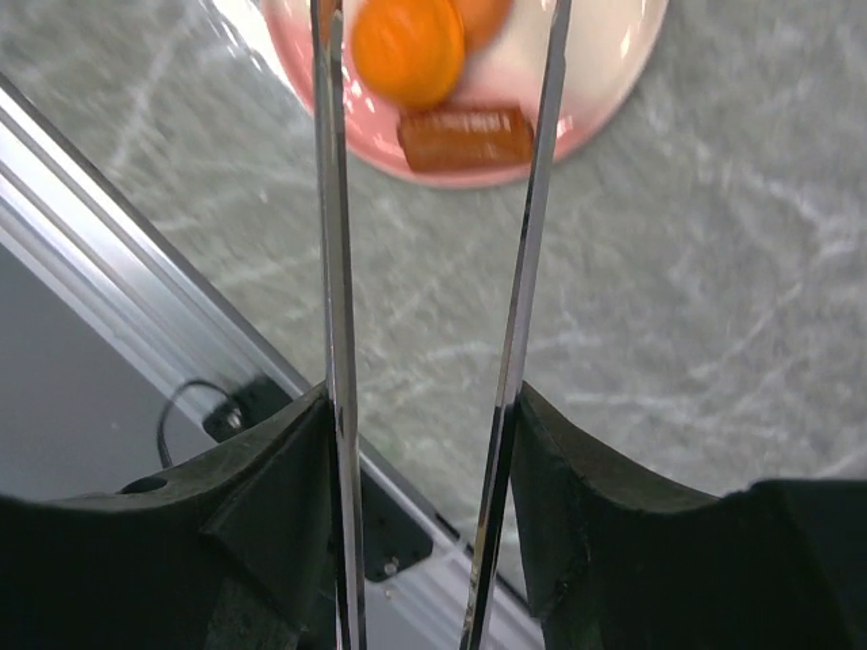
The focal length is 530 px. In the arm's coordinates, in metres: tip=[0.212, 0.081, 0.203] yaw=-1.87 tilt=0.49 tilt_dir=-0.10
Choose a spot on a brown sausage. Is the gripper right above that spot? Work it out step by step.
Brown sausage: pixel (465, 138)
Spot straight below the gripper: (471, 231)
Gap right in the image ≈ -0.003 m
Gap up in the image ≈ 0.056 m
Image right, in the arm's axes = (cos(yaw), sin(yaw)) = (cos(-1.87), sin(-1.87)) = (-0.295, -0.956)
Image up, in the arm's axes = (-sin(yaw), cos(yaw)) = (0.956, -0.295)
Move = gap right * image right + gap up * image up = -0.003 * (-0.295, -0.956) + 0.056 * (0.956, -0.295) = (0.054, -0.014) m
Target = tip + move = (0.212, 0.081) + (0.054, -0.014) = (0.266, 0.067) m
Distance to move = sqrt(0.054^2 + (-0.014)^2) = 0.056 m
Lined up (within 0.02 m)? 0.056 >= 0.02, so no
